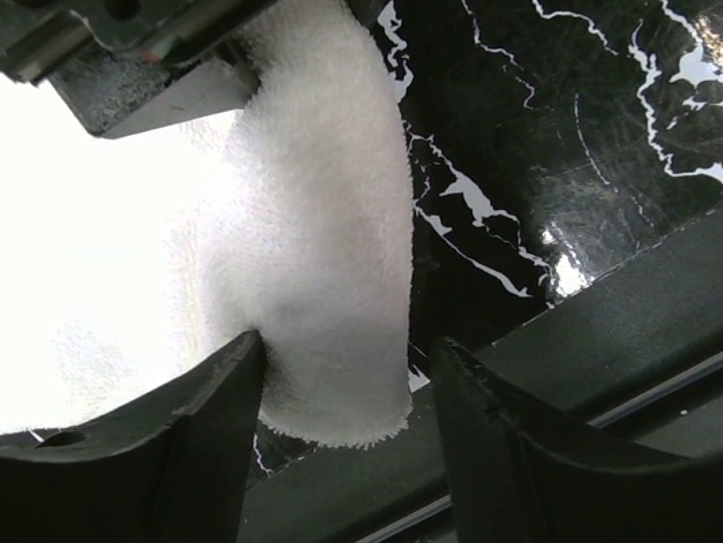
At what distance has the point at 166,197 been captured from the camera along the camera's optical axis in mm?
157

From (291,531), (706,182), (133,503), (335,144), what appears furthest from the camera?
(291,531)

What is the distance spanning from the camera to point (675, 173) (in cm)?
14.2

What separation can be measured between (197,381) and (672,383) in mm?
131

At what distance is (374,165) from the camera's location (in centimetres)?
12.3

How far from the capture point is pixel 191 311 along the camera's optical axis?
159 mm

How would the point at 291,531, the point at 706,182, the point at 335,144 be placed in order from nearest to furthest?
1. the point at 335,144
2. the point at 706,182
3. the point at 291,531

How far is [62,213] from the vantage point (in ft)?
0.54

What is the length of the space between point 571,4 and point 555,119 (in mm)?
30

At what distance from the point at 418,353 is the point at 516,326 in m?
0.03

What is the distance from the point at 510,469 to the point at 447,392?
5.2cm

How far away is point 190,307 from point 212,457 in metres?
0.07

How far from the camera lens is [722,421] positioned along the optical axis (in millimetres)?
144

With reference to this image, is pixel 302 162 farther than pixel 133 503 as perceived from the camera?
Yes

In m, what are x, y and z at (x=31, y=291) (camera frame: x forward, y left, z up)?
(0.171, 0.109, -0.007)

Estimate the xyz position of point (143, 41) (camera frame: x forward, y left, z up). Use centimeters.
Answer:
(5.8, 2.4, 2.5)

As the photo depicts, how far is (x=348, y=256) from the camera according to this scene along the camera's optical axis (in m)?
0.13

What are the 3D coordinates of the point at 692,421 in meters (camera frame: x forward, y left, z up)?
(0.146, -0.093, -0.042)

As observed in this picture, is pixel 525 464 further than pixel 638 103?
No

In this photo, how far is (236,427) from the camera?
11.7 centimetres

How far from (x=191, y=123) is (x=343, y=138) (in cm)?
5.7

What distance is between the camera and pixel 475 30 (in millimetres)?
149
